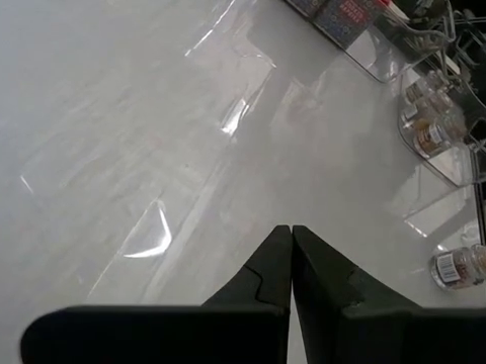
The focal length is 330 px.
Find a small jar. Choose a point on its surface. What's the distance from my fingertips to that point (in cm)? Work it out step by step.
Where the fingertips would meet: at (293, 242), depth ≈ 11.0 cm
Small jar: at (465, 267), depth ≈ 33.8 cm
Ahead = object depth − fingertip depth = 33.8 − 11.0 = 22.8 cm
Right of the fingertips ≈ 20.0 cm
Down from the fingertips ≈ 6.7 cm
Distance = √(ahead² + right² + down²) = √(22.8² + 20.0² + 6.7²) = 31.1 cm
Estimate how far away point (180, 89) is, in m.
0.29
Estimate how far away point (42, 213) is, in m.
0.19
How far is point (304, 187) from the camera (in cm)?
31.6
